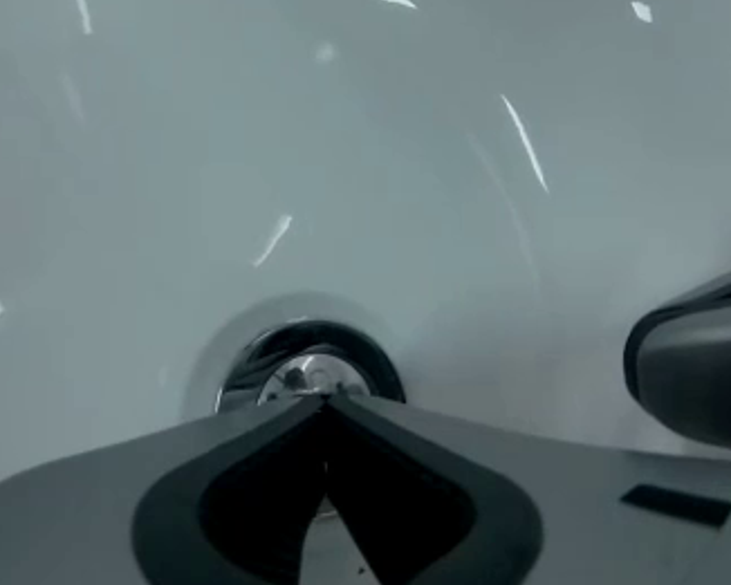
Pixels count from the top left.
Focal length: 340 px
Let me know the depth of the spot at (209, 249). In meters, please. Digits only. 0.10
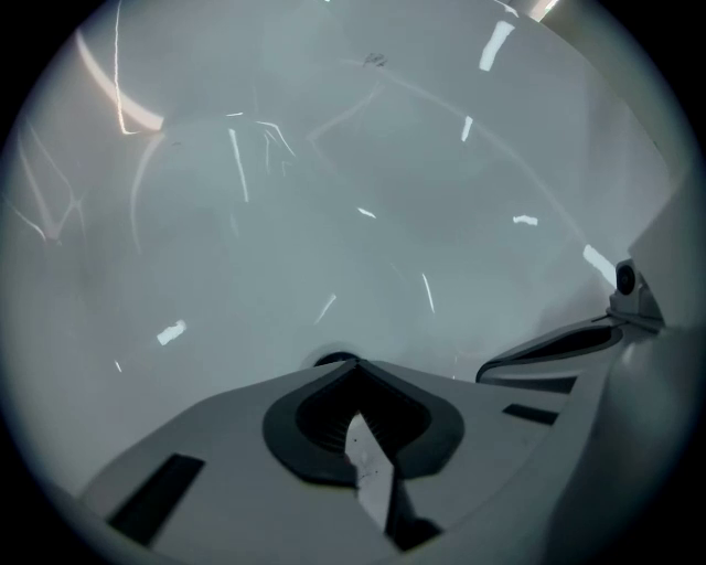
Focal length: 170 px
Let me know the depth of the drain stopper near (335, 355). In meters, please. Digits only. 0.15
